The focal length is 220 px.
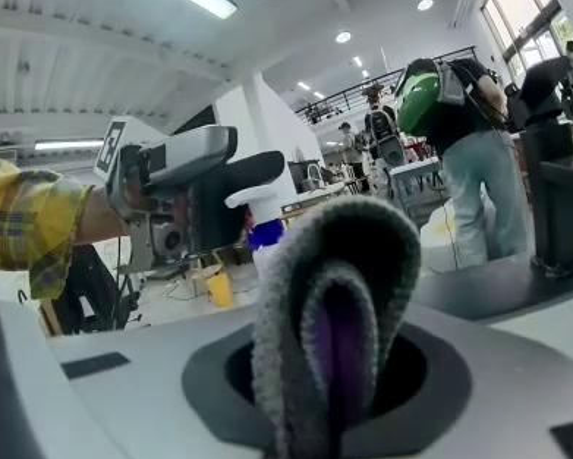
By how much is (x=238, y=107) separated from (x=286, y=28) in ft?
5.283

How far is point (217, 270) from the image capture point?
110.68 inches

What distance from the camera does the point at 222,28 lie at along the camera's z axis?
6.302 ft

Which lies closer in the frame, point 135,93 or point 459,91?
point 459,91

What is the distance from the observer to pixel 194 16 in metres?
1.630

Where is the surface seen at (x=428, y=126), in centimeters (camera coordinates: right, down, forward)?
(65.3, -46.4, 81.2)

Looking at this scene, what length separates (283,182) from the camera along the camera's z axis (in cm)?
292.8

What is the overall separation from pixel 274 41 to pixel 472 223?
9.879 ft

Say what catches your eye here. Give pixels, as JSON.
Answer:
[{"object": "folded purple cloth", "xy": [342, 248]}]

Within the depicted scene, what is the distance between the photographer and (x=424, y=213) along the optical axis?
2.197 m

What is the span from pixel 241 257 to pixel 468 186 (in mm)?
3341

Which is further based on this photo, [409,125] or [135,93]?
[135,93]

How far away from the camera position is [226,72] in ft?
9.051

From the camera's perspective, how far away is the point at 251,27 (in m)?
2.003

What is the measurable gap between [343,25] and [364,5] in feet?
1.166

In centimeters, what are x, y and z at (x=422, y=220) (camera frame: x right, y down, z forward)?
(154.8, -5.5, 223.7)

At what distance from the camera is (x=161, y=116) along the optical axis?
3648 mm

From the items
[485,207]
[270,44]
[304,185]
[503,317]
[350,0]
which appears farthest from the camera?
[304,185]
